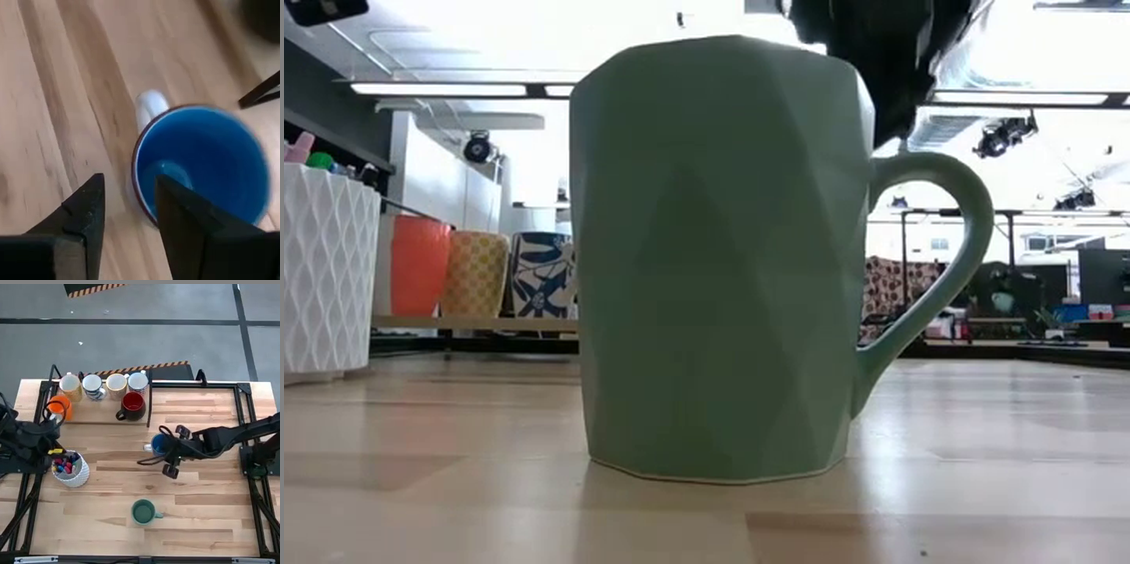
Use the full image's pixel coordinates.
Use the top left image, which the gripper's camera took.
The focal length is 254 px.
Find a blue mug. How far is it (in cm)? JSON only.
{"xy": [201, 166], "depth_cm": 22.3}
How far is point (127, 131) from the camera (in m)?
0.27
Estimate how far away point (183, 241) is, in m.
0.08
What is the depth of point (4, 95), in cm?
27.1
